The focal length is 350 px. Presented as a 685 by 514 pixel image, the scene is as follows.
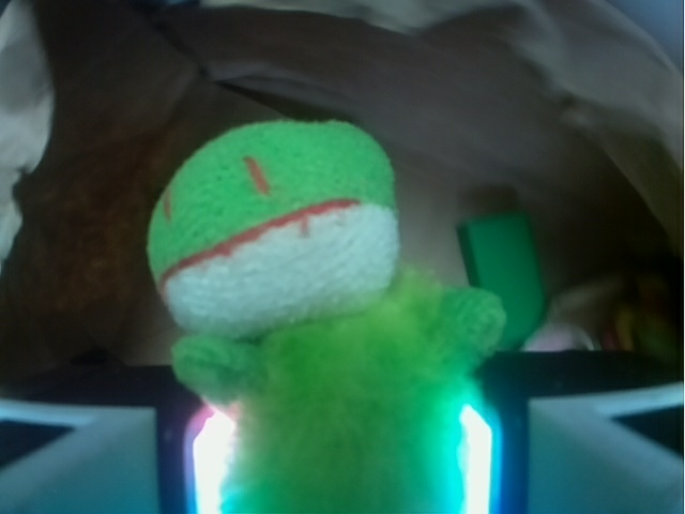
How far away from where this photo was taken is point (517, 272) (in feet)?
0.483
